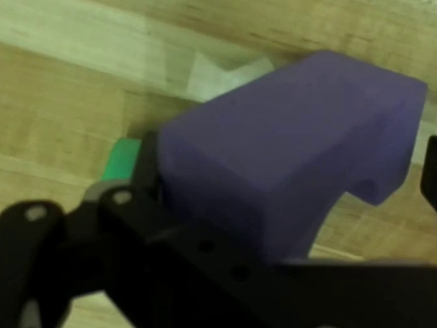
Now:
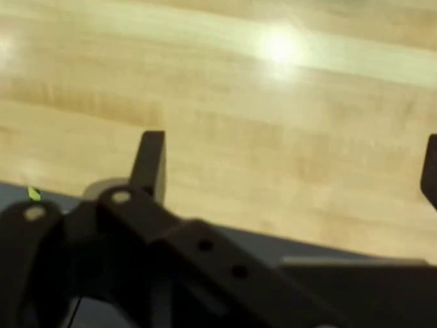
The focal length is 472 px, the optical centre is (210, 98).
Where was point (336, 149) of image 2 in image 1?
out of view
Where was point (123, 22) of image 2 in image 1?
out of view
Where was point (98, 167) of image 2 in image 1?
out of view
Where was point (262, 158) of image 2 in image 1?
out of view
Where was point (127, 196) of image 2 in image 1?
on the gripper
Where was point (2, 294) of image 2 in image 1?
on the gripper
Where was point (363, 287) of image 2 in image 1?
on the gripper
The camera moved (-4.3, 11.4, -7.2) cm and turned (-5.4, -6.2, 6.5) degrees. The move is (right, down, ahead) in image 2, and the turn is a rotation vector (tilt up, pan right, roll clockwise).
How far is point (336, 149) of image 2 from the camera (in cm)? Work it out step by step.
Match in image 1: out of view, so can't triangulate
Depth by eye ≈ 36.2 cm
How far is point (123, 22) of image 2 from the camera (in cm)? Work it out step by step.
Match in image 1: out of view, so can't triangulate
Depth by eye ≈ 32.7 cm
